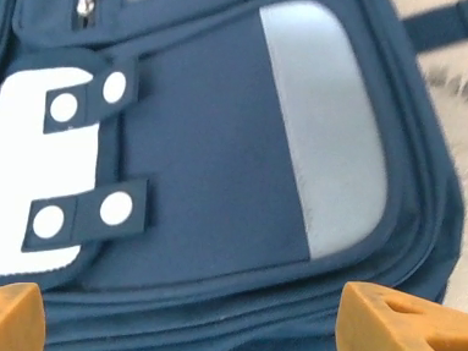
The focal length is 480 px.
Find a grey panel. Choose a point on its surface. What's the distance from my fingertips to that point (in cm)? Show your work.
Where the fingertips would meet: pixel (197, 316), depth ≈ 9.4 cm
Grey panel: pixel (331, 130), depth ≈ 18.3 cm
Forward = object depth - fingertip depth = 18.3 - 9.4 = 8.9 cm
Right of the fingertips ≈ 5.2 cm
Down from the fingertips ≈ -3.7 cm
Total distance = sqrt(forward^2 + right^2 + down^2) = sqrt(8.9^2 + 5.2^2 + (-3.7)^2) = 11.0 cm
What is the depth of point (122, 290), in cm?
17.8
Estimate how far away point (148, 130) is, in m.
0.205
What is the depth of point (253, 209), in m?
0.177
